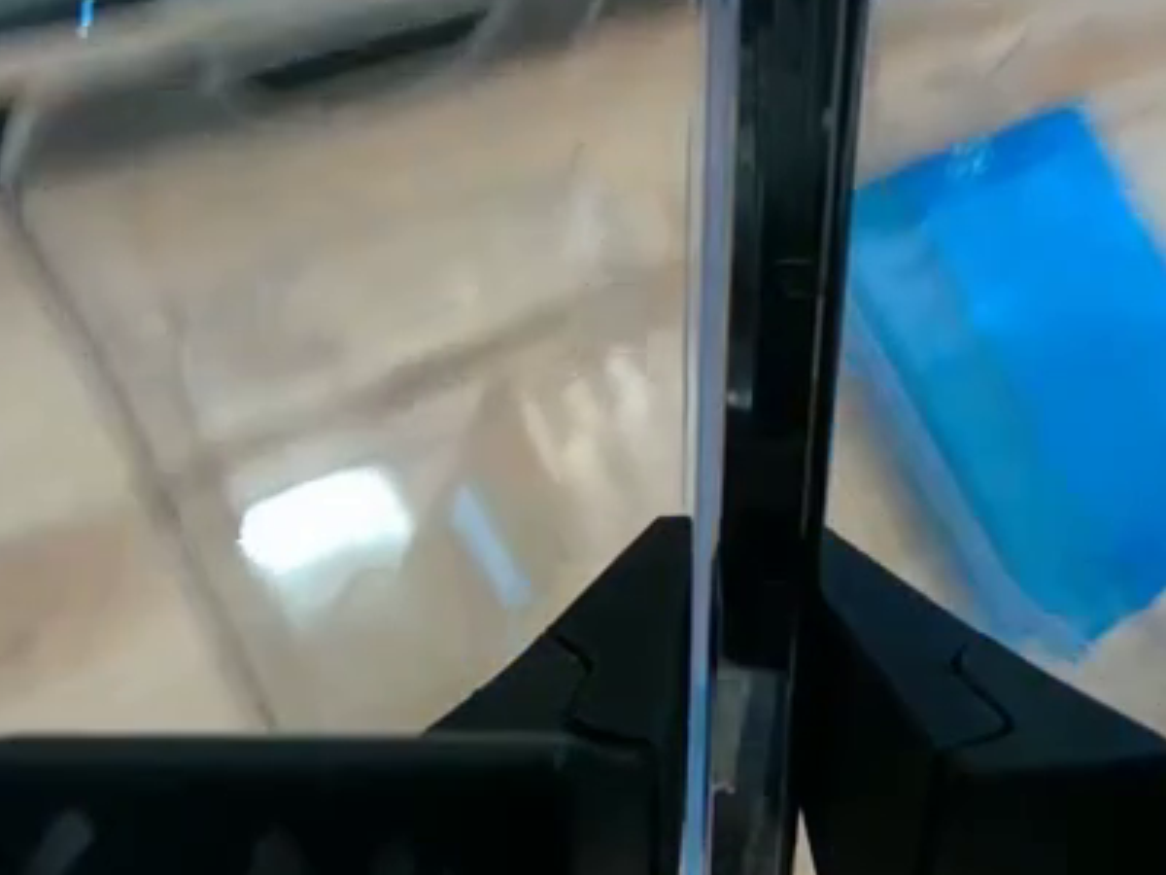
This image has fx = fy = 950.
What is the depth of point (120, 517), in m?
0.267
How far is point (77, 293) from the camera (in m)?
0.280
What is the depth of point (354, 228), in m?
0.313
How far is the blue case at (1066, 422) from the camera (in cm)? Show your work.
True span ≈ 17.5 cm
Edges: (910, 163), (1165, 585)
Span in the image = √((1165 - 910)² + (585 - 163)²) = 493 px
Depth = focal length × true span / span in the image = 950 × 17.5 / 493 = 33.7 cm
